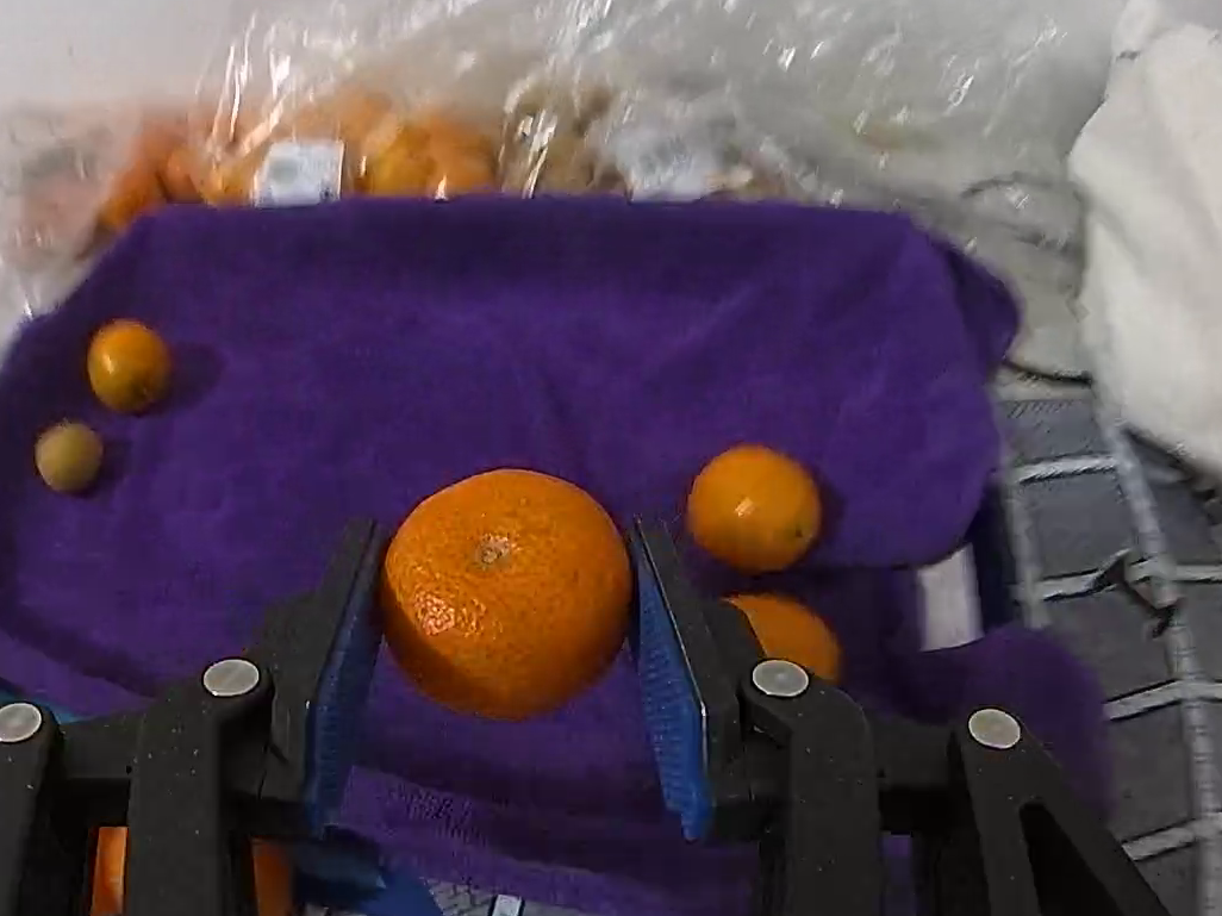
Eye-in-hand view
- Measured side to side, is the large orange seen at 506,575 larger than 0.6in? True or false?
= True.
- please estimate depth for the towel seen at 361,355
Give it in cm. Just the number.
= 26.2
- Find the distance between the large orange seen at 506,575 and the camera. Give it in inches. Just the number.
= 3.9
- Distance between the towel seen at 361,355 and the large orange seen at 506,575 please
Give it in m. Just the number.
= 0.174
